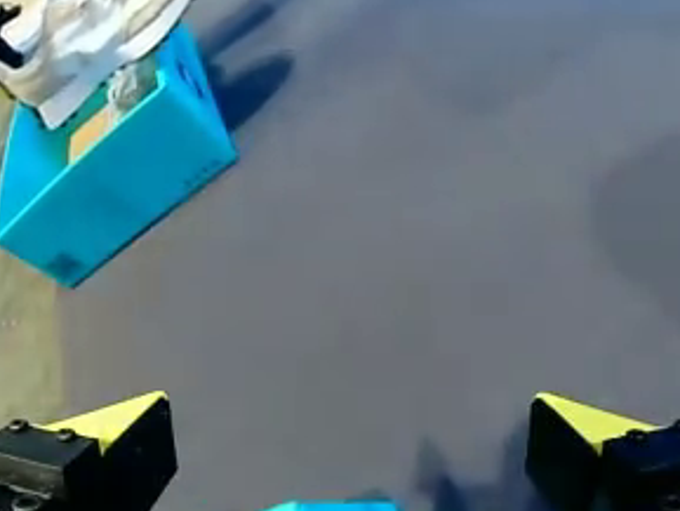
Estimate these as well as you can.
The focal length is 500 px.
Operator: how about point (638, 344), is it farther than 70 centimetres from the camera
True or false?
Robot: false
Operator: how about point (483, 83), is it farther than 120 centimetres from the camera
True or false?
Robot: false
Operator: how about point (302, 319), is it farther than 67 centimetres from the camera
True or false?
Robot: false
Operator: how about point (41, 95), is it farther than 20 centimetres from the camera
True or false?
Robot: true
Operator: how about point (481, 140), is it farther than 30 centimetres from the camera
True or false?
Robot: true
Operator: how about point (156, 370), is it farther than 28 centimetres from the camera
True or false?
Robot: true
